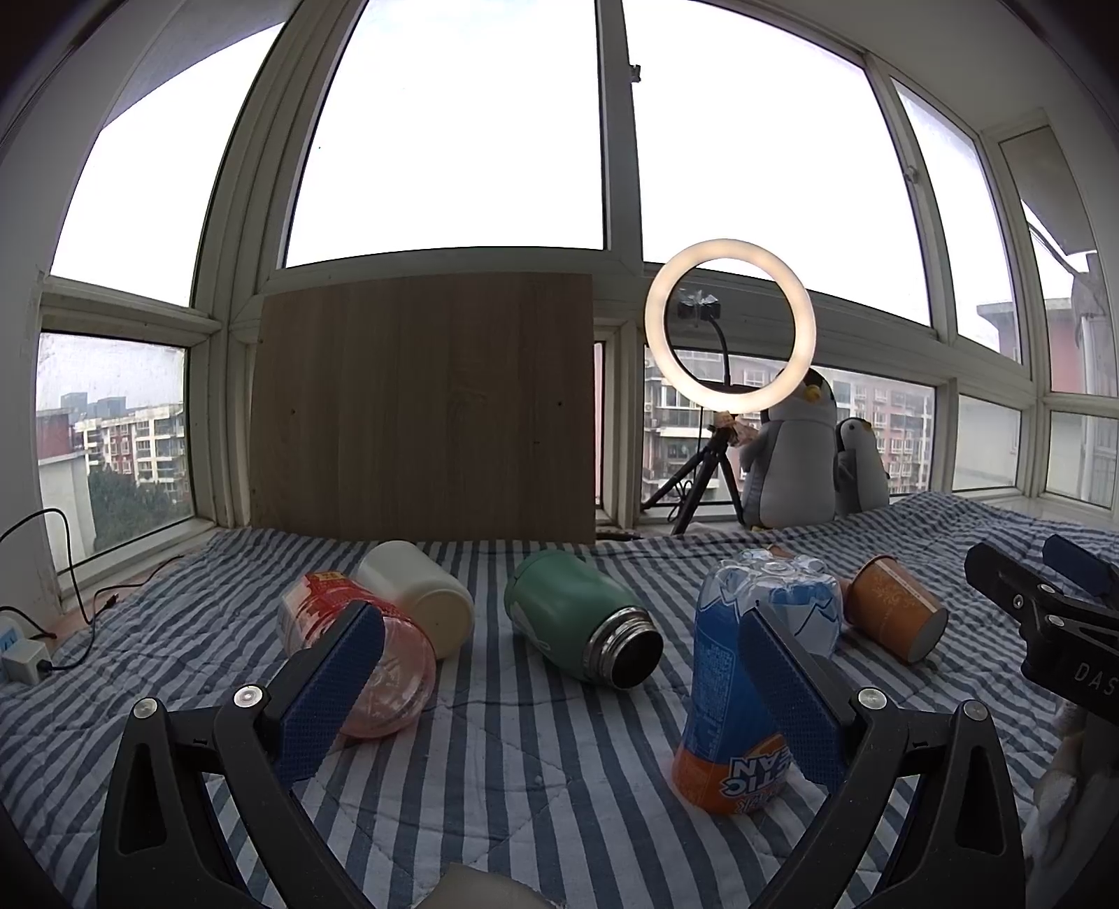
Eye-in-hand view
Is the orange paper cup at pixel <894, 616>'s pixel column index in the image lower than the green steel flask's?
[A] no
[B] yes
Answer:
[A]
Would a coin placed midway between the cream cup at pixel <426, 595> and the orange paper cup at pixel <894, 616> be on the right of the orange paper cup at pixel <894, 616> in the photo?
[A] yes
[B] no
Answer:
[B]
